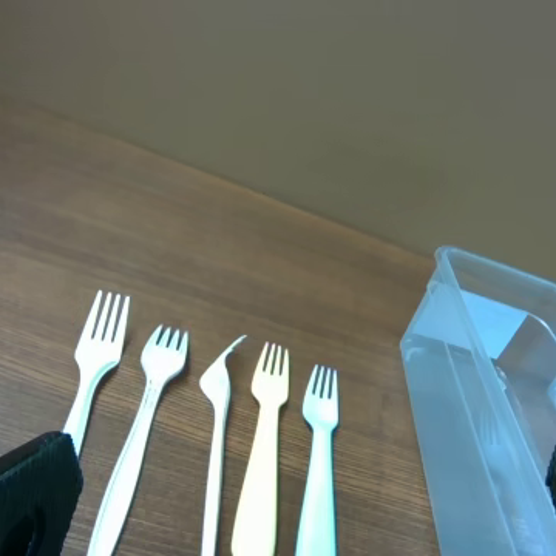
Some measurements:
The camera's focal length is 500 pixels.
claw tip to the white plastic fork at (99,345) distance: 26.8 centimeters
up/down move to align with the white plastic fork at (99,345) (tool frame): 10.8 centimeters down
